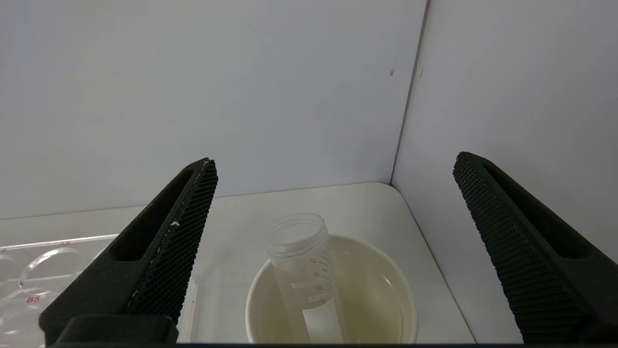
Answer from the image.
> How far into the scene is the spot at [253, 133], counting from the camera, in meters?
0.280 metres.
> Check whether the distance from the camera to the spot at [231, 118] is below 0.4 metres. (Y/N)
Y.
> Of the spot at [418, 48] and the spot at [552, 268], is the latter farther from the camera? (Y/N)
N.
